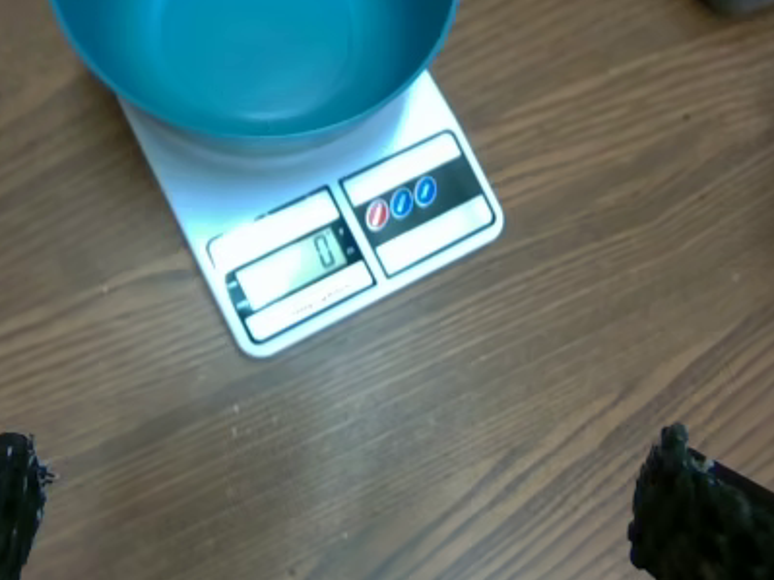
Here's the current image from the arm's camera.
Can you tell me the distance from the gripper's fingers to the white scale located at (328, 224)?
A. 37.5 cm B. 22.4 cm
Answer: B.
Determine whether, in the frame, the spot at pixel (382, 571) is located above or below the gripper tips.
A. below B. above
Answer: A.
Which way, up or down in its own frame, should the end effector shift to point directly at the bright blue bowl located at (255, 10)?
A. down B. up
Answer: B.
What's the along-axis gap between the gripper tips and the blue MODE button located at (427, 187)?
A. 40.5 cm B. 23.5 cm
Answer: B.
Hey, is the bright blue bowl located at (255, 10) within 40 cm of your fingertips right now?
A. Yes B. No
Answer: A.
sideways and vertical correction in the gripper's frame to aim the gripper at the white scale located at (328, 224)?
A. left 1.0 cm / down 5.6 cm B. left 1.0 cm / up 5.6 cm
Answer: A.
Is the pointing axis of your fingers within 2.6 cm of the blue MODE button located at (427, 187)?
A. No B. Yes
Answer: A.
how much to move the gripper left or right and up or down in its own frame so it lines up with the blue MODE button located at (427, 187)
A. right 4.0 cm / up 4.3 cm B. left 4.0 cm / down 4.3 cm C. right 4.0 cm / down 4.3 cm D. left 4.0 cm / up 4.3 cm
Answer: C.
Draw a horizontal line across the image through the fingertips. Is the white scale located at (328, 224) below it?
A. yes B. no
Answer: B.
